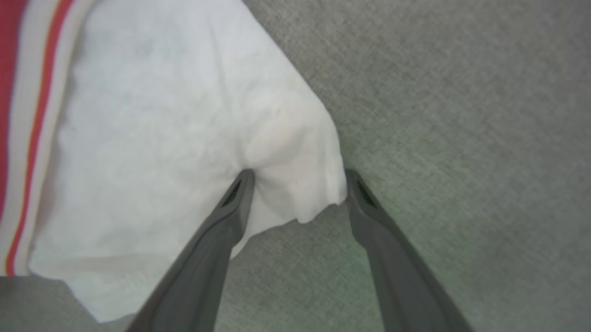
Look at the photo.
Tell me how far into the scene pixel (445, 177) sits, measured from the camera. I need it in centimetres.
9.0 centimetres
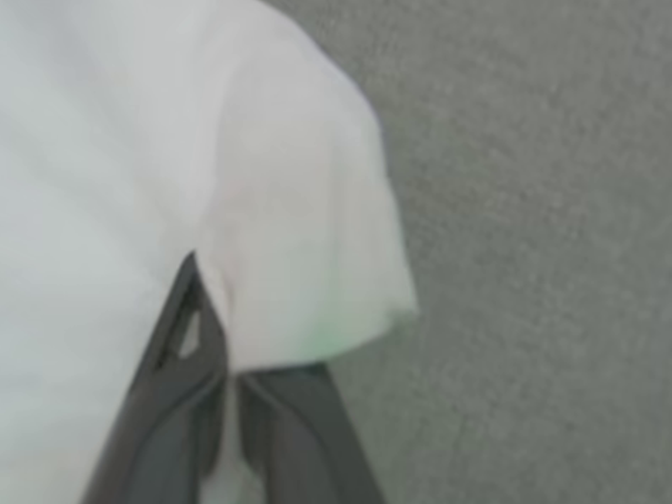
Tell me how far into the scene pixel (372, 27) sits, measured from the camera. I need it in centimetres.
18.5 centimetres
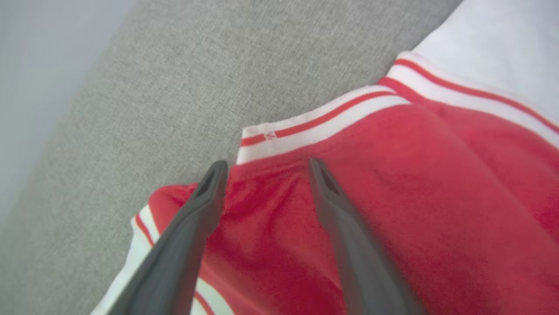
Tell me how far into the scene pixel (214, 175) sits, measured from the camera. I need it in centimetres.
9.2 centimetres
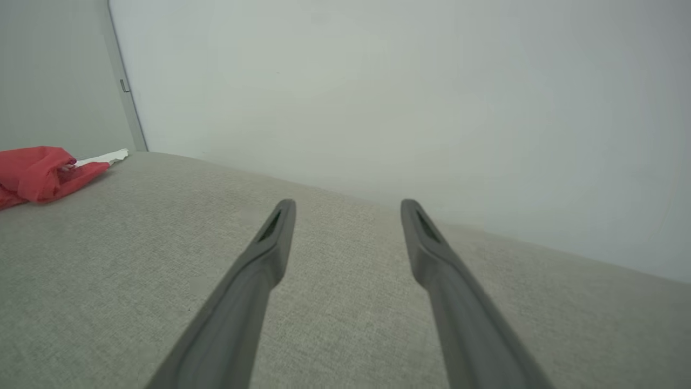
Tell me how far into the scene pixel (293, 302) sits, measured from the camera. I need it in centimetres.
19.6 centimetres
